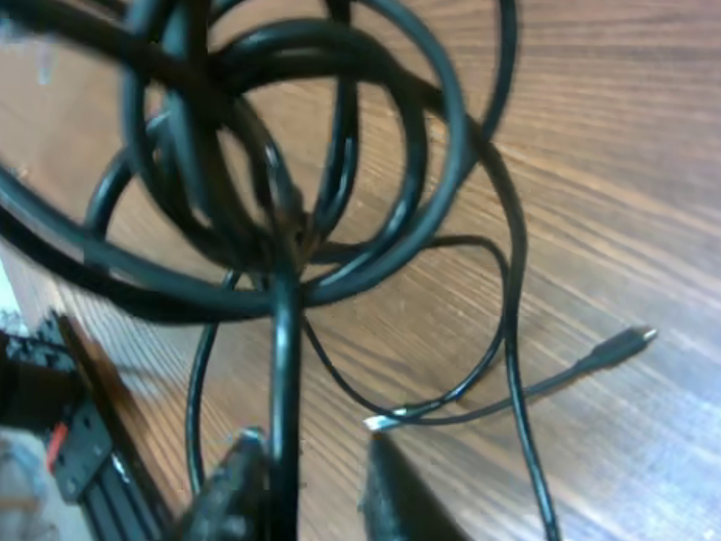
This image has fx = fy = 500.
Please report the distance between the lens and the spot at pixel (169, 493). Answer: 383 mm
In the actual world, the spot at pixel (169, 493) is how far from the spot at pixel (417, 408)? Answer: 216 mm
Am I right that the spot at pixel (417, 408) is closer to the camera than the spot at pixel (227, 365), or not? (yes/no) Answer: Yes
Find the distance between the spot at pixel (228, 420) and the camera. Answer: 383 mm
